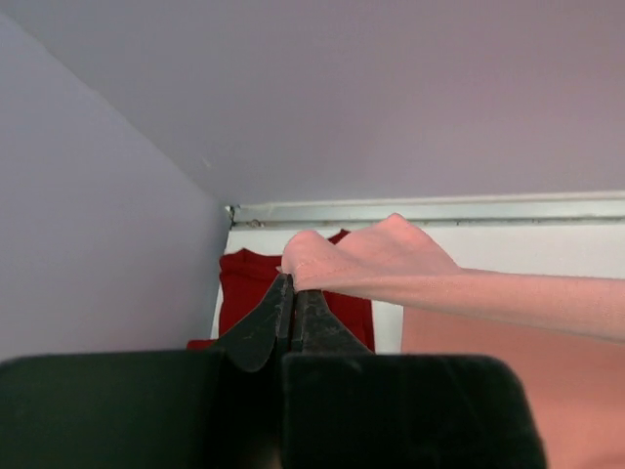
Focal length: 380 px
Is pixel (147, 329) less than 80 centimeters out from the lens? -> Yes
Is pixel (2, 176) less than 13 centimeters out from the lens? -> No
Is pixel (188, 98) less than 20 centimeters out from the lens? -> No
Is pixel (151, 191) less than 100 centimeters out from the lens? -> Yes
